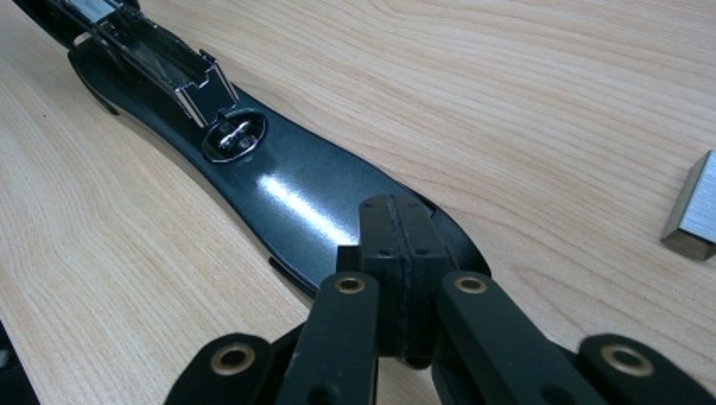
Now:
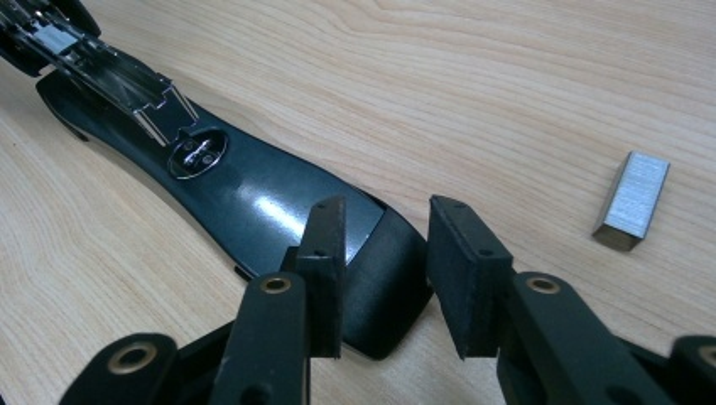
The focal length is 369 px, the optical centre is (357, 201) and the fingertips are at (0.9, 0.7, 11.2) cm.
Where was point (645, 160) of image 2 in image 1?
out of view
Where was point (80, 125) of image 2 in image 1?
[112, 99]
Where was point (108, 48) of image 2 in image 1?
[147, 19]
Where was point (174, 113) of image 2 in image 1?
[216, 94]
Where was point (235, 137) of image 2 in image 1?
[274, 122]
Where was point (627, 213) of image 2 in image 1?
[706, 218]
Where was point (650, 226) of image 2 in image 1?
out of view
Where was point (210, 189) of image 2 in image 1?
[247, 175]
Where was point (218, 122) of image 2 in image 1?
[256, 104]
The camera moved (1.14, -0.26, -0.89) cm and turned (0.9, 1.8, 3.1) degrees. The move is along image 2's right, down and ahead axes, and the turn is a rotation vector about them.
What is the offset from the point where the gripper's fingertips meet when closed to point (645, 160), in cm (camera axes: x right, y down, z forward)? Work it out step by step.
Match in image 1: out of view, so can't triangulate
Depth ≈ 13.1 cm
Right of the camera ≈ 10.4 cm
Down from the camera ≈ -1.5 cm
From the fingertips = (right, down, depth) - fingertips = (10.4, -1.5, 13.1) - (0.9, 0.7, 11.2) = (9.5, -2.2, 1.9) cm
Between the fingers? no
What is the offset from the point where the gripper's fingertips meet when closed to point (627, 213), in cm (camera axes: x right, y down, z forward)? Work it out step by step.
Match in image 1: (706, 218)
Lens distortion: small
With the camera's turn undone = (706, 218) rotated by (-0.9, -1.8, -3.1) degrees = (685, 205)
Disparity in x = 685 - 627 = 58 px
Pixels from centre = 685 - 357 = 328 px
Depth = (focal length * move right - pixels from centre * move ahead) / disparity = (369 * 1.14 - 328 * (-0.89)) / 58 = (420.66 - (-291.92)) / 58 = 712.58 / 58 = 12.3 cm
Right of the camera = (x - centre x) * depth / focal length = (627 - 357) * 12.3 / 369 = 9.0 cm
Down from the camera = (y - centre y) * depth / focal length = (213 - 201) * 12.3 / 369 = 0.4 cm
From the fingertips = (right, down, depth) - fingertips = (9.0, 0.4, 12.3) - (0.9, 0.7, 11.2) = (8.1, -0.3, 1.1) cm
Between the fingers? no
